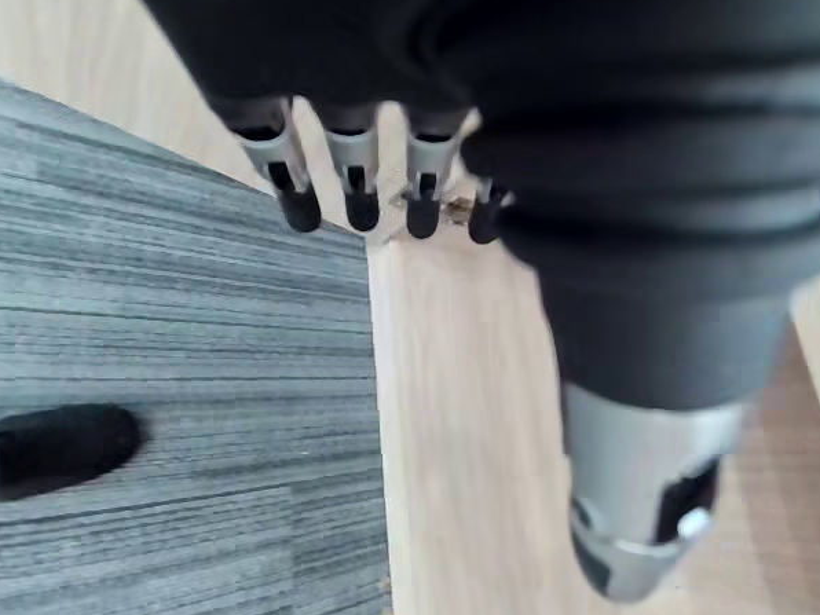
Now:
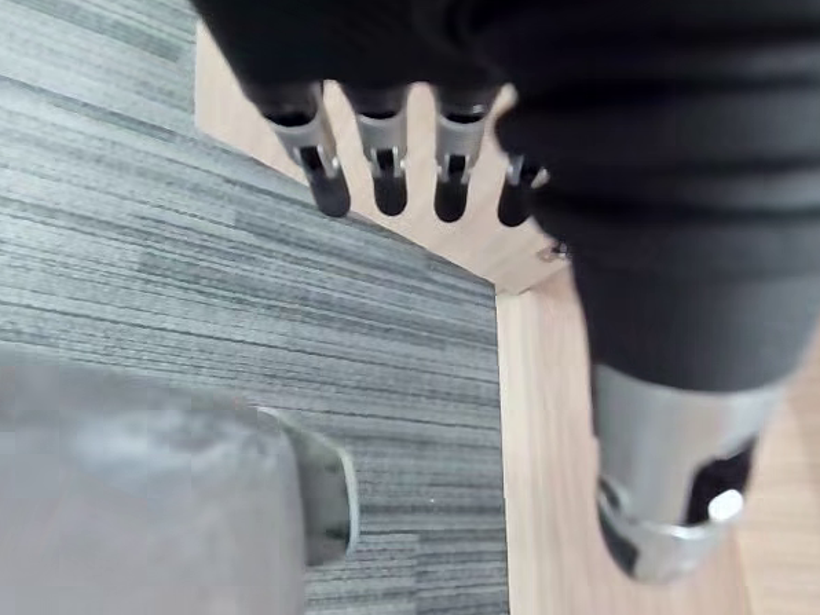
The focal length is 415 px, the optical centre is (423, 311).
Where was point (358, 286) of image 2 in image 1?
[204, 243]
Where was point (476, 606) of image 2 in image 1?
[355, 541]
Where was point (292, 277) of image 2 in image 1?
[119, 235]
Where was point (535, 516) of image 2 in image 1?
[407, 452]
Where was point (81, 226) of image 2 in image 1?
out of view
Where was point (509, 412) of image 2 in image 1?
[382, 358]
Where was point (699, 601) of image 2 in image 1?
[558, 503]
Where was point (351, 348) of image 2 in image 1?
[202, 310]
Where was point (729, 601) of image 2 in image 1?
hidden
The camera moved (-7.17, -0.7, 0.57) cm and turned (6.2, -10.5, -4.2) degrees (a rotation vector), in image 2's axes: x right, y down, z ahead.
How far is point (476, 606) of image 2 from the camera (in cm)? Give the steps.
In image 1: (355, 541)
Lens distortion: small
Corrected for the turn = (355, 541) rotated by (-6.2, 10.5, 4.2) degrees = (411, 596)
Shift in x = 411 - 476 = -65 px
Pixels from centre = 411 - 423 = -12 px
Depth = (focal length × move right - pixels from centre × move ahead) / shift = (415 × (-7.17) - (-12) × 0.57) / (-65) = (-2975.55 - (-6.84)) / (-65) = -2968.71 / (-65) = 45.7 cm
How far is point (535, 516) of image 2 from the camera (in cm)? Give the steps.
In image 1: (407, 452)
Lens distortion: small
Corrected for the turn = (407, 452) rotated by (-6.2, 10.5, 4.2) degrees = (472, 507)
Shift in x = 472 - 535 = -63 px
Pixels from centre = 472 - 423 = 49 px
Depth = (focal length × move right - pixels from centre × move ahead) / shift = (415 × (-7.17) - 49 × 0.57) / (-63) = (-2975.55 - 27.93) / (-63) = -3003.48 / (-63) = 47.7 cm
